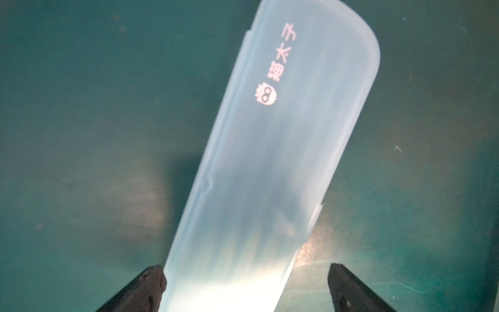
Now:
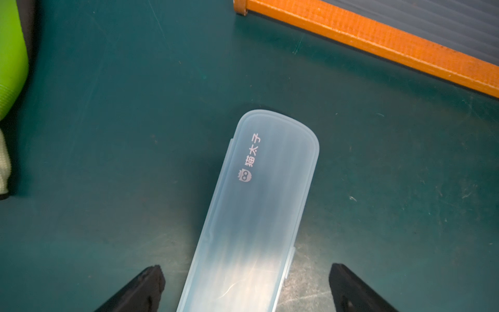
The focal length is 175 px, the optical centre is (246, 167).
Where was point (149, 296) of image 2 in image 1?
on the gripper
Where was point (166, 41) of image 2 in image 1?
out of view
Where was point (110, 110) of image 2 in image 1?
out of view
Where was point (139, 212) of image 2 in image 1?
[103, 142]
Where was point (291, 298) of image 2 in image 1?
[303, 262]
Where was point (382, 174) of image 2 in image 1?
[441, 120]
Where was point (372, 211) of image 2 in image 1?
[417, 168]
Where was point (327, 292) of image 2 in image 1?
[346, 256]
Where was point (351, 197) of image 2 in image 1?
[396, 147]
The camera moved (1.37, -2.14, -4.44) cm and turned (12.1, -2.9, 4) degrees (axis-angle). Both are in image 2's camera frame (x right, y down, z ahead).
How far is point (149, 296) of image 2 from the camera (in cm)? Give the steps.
In image 1: it moves with the camera, so can't triangulate
Estimated depth: about 7.8 cm
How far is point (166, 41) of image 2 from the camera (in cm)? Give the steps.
In image 1: out of view, so can't triangulate
Estimated depth: about 15.4 cm
